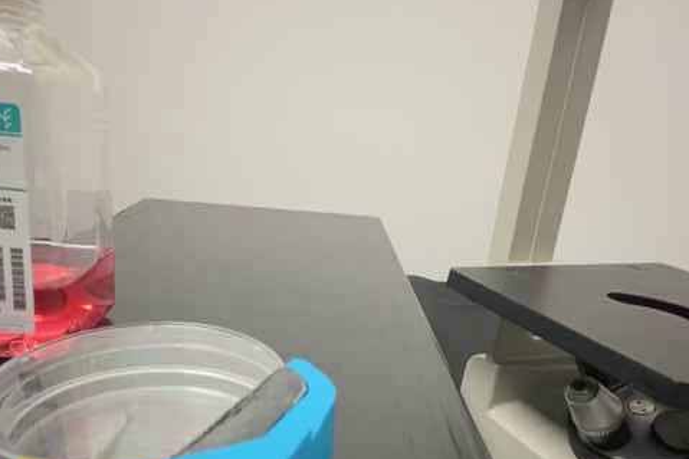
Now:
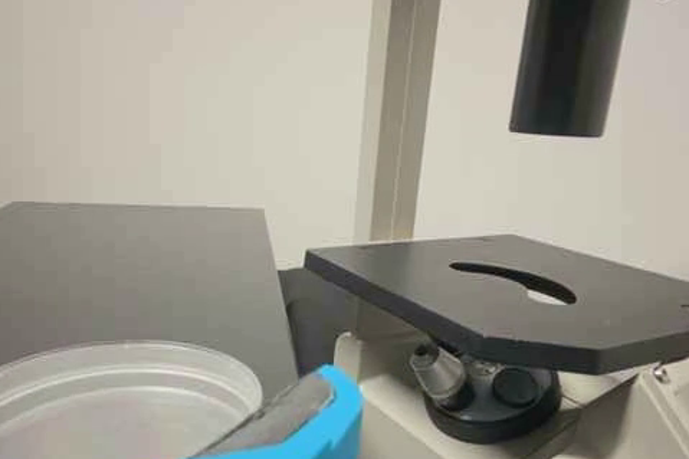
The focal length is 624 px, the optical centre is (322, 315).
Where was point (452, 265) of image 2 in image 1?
[610, 295]
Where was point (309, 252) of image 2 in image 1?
[455, 271]
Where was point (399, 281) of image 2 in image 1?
[556, 308]
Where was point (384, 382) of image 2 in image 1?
[519, 409]
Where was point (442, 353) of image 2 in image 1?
[601, 388]
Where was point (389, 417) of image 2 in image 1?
[526, 448]
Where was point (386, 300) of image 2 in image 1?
[547, 329]
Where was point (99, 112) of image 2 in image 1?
[220, 115]
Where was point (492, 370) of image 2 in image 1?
[651, 410]
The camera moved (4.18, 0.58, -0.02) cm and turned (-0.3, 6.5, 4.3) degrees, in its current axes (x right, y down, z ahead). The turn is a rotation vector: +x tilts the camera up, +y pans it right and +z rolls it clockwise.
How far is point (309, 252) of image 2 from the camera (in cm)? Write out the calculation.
Same point in image 1: (455, 271)
Lens distortion: small
With the camera's turn undone = (455, 271) rotated by (0.3, -6.5, -4.3) degrees = (379, 261)
Disparity in x = 379 - 309 = 70 px
Pixels from centre = 379 - 322 = 57 px
Depth = (focal length * move right - pixels from centre * move ahead) / disparity = (624 * 4.18 - 57 * (-0.02)) / 70 = (2608.32 - (-1.14)) / 70 = 2609.46 / 70 = 37.3 cm
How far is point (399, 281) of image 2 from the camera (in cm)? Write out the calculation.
Same point in image 1: (556, 308)
Lens distortion: small
With the camera's turn undone = (556, 308) rotated by (0.3, -6.5, -4.3) degrees = (477, 291)
Disparity in x = 477 - 399 = 78 px
Pixels from centre = 477 - 322 = 155 px
Depth = (focal length * move right - pixels from centre * move ahead) / disparity = (624 * 4.18 - 155 * (-0.02)) / 78 = (2608.32 - (-3.1)) / 78 = 2611.42 / 78 = 33.5 cm
